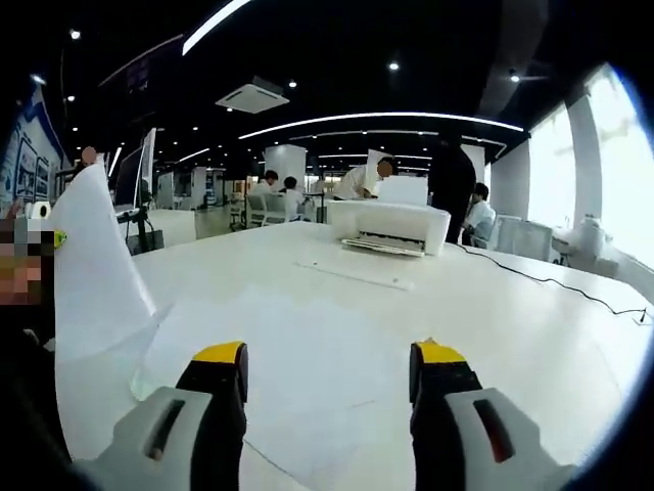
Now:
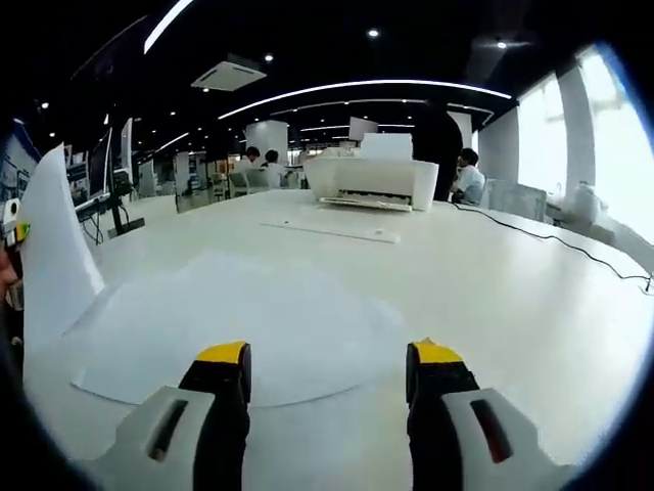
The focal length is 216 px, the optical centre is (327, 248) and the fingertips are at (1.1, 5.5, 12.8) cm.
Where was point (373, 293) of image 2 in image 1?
[389, 335]
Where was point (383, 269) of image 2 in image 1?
[398, 315]
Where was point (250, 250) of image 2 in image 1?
[284, 290]
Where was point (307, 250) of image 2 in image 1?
[333, 294]
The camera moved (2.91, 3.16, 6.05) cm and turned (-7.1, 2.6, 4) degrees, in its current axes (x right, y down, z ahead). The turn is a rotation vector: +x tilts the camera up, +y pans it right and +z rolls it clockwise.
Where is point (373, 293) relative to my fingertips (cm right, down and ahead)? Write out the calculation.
In image 1: (389, 335)
Lens distortion: small
Corrected for the turn = (389, 335) rotated by (7.1, -2.6, -4) degrees = (381, 301)
Shift in x = 381 - 373 = 8 px, too small to triangulate
Depth ~ 21.1 cm
Right of the camera = (x - centre x) * depth / focal length = (373 - 327) * 21.1 / 216 = 4.5 cm
Down from the camera = (y - centre y) * depth / focal length = (293 - 248) * 21.1 / 216 = 4.4 cm
Offset = (right, down, depth) - fingertips = (4.5, 4.4, 21.1) - (1.1, 5.5, 12.8) = (3.4, -1.1, 8.3) cm
Between the fingers? no
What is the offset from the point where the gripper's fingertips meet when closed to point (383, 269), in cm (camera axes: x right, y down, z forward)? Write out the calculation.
In image 1: (398, 315)
Lens distortion: too large to triangulate
Depth ~ 25.8 cm
Right of the camera ~ 6.9 cm
Down from the camera ~ 2.5 cm
Offset = (right, down, depth) - fingertips = (6.9, 2.5, 25.8) - (1.1, 5.5, 12.8) = (5.8, -3.0, 13.0) cm
Between the fingers? no
